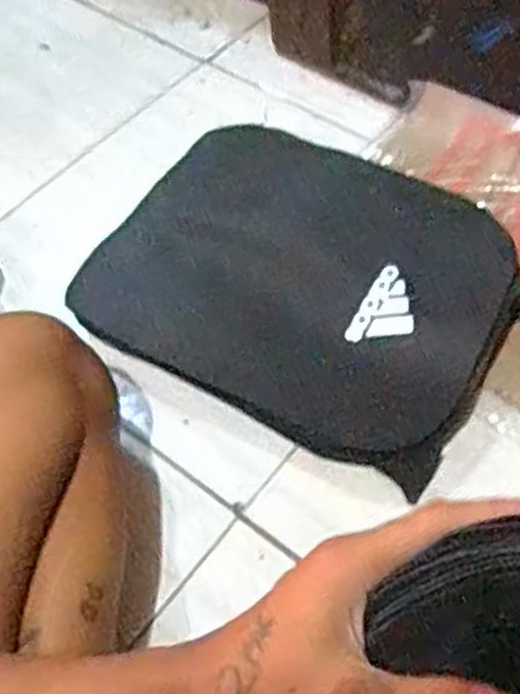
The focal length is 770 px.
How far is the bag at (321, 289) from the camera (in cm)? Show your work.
Edges: (122, 220), (474, 408)
Physical size: about 36.2 cm
Size in the image = sqrt((474 - 122)^2 + (408 - 220)^2) = 399 px
Depth = focal length * physical size / size in the image = 770 * 36.2 / 399 = 69.9 cm
